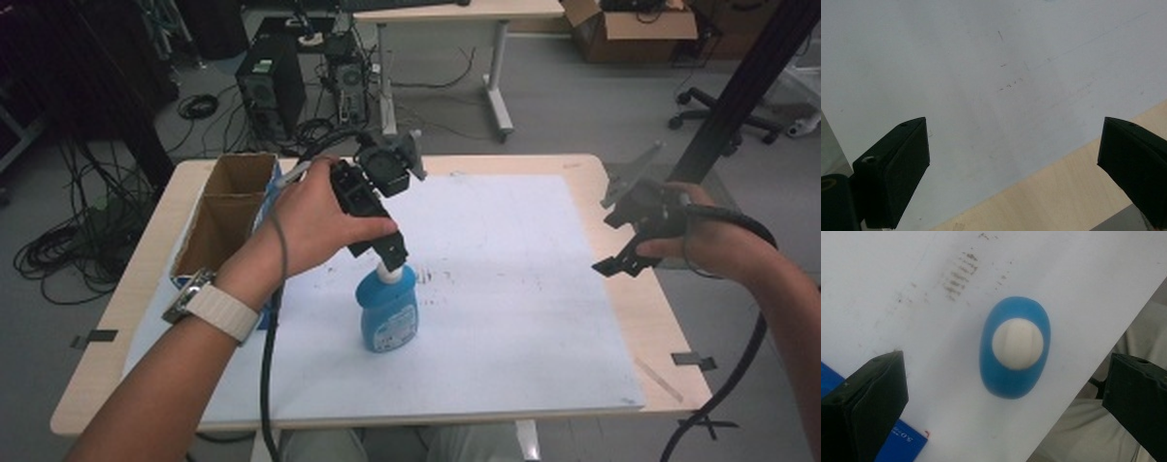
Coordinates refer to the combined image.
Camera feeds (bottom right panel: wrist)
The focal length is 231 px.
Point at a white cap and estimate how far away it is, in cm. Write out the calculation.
Pixel: (1017, 342)
Endpoints: (1017, 318), (1017, 369)
Span in the image = 369 - 318 = 51 px
Real span ≈ 3.3 cm
Depth = focal length * real span / span in the image = 231 * 3.3 / 51 = 14.9 cm
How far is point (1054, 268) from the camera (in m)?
0.322
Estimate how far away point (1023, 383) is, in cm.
17.0
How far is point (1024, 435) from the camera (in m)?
0.342
